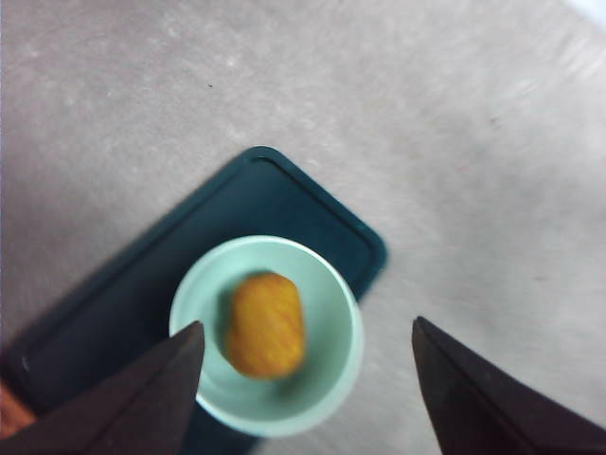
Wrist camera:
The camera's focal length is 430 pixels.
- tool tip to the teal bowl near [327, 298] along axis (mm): 169
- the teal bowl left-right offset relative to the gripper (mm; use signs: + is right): 11
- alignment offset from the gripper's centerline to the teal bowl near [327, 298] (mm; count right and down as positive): (11, 85)
